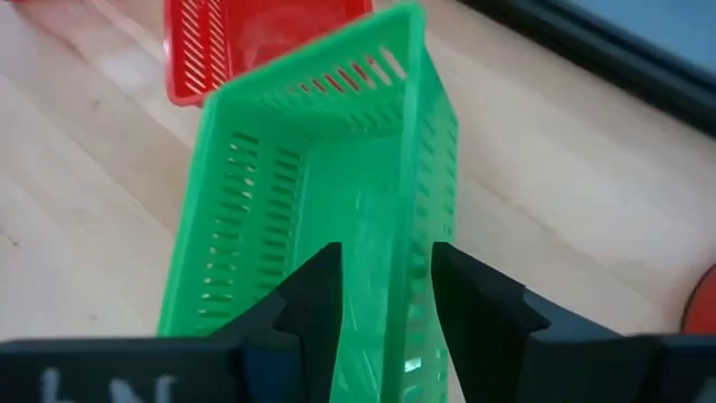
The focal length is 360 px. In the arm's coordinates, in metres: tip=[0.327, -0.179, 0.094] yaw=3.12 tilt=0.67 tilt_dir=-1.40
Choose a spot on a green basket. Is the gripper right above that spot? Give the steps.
Green basket: at (324, 166)
Going straight down, the gripper lands at: (392, 262)
Offset right in the picture ≈ -0.039 m
Offset up in the picture ≈ 0.061 m
Picture right, in the arm's axes = (cos(yaw), sin(yaw)) = (cos(3.12), sin(3.12)) = (-1.000, 0.022)
Picture up, in the arm's axes = (-sin(yaw), cos(yaw)) = (-0.022, -1.000)
Move = offset right × picture right + offset up × picture up = -0.039 × (-1.000, 0.022) + 0.061 × (-0.022, -1.000) = (0.038, -0.062) m
New position = tip + move = (0.327, -0.179) + (0.038, -0.062) = (0.365, -0.241) m
Length of the move = √(0.038² + (-0.062)²) = 0.073 m
Lined up (within 0.02 m)? 0.073 ≥ 0.02, so no
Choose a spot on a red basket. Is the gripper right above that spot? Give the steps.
Red basket: at (227, 34)
Going straight down, the gripper lands at: (392, 262)
Offset right in the picture ≈ -0.117 m
Offset up in the picture ≈ 0.173 m
Picture right, in the arm's axes = (cos(yaw), sin(yaw)) = (cos(3.12), sin(3.12)) = (-1.000, 0.022)
Picture up, in the arm's axes = (-sin(yaw), cos(yaw)) = (-0.022, -1.000)
Move = offset right × picture right + offset up × picture up = -0.117 × (-1.000, 0.022) + 0.173 × (-0.022, -1.000) = (0.113, -0.176) m
New position = tip + move = (0.327, -0.179) + (0.113, -0.176) = (0.440, -0.355) m
Length of the move = √(0.113² + (-0.176)²) = 0.209 m
Lined up (within 0.02 m)? 0.209 ≥ 0.02, so no
